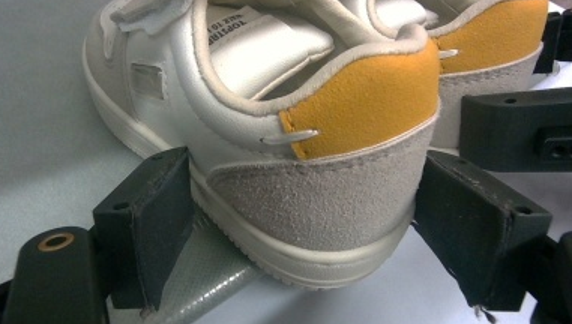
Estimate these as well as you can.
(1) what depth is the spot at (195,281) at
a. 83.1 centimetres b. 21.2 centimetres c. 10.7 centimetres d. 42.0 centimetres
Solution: c
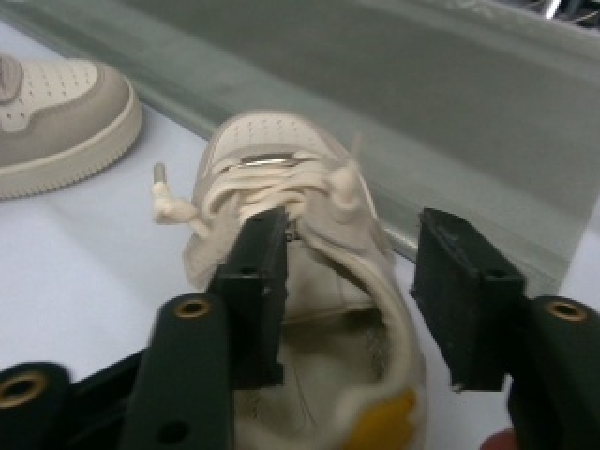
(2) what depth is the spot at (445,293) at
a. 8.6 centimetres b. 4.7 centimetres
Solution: a
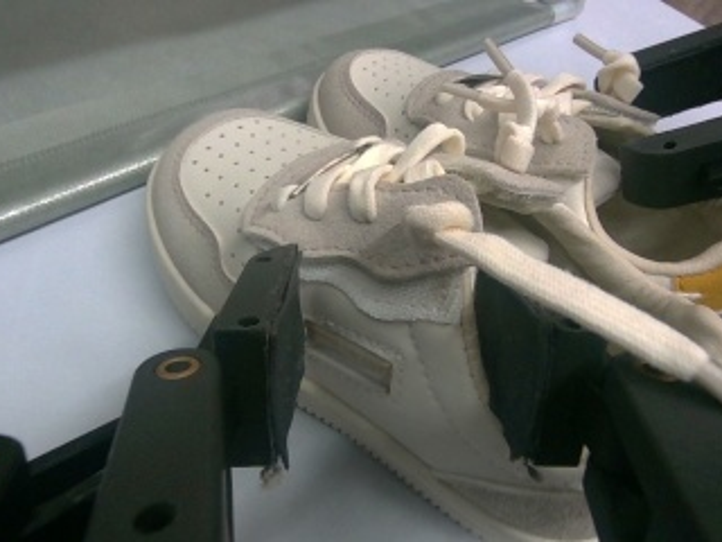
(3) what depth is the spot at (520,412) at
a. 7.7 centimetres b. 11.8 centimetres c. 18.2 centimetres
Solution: a
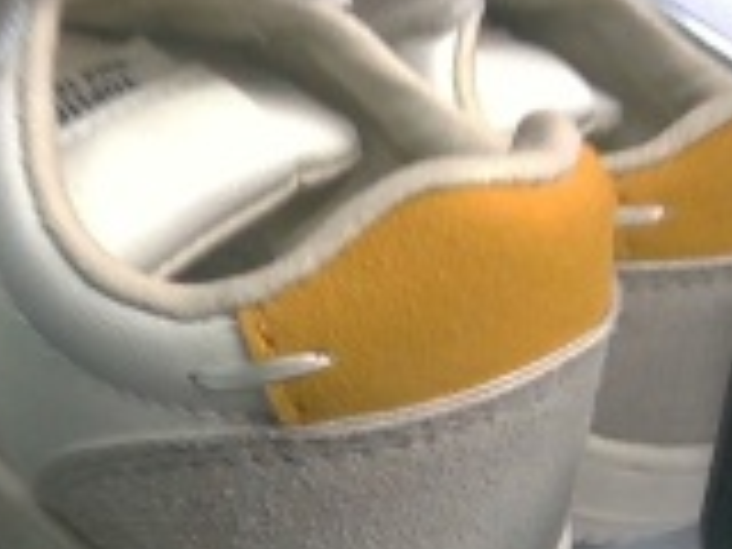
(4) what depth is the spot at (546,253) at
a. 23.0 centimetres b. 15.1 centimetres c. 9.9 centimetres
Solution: c
